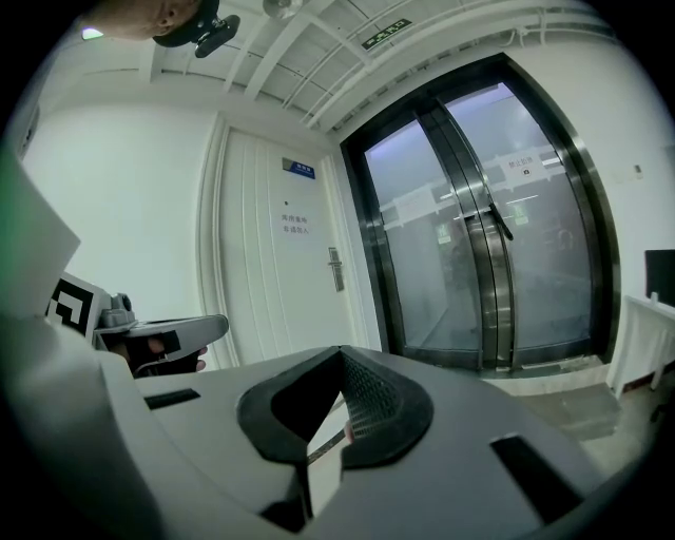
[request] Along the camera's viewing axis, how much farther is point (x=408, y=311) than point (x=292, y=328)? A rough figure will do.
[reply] 0.4 metres.
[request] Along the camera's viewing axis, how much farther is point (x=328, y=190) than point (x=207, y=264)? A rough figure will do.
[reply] 0.7 metres.
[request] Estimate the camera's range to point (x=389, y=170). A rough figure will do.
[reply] 1.3 metres.
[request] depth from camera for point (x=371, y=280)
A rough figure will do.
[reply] 1.4 metres.
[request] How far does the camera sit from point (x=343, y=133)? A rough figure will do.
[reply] 1.4 metres.
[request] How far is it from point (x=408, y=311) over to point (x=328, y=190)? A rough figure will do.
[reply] 1.2 metres.
